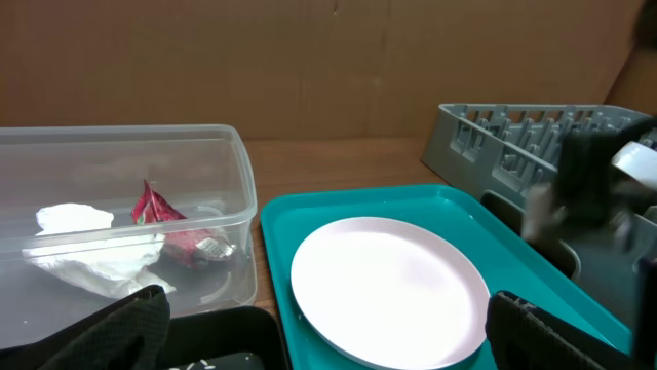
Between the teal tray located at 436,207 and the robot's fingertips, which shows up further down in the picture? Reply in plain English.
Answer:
In the picture, the robot's fingertips appear further down.
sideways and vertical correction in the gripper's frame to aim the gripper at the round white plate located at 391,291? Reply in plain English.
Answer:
Move the gripper 60 millimetres right and 159 millimetres down.
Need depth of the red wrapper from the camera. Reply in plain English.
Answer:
About 250 millimetres.
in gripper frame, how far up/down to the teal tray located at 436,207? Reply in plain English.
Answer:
For the arm to point straight at the teal tray located at 436,207, its up/down shift in the gripper's own frame is 162 millimetres down.
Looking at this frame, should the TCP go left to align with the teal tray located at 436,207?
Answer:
No.
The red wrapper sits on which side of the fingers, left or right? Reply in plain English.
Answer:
For the red wrapper, it's left.
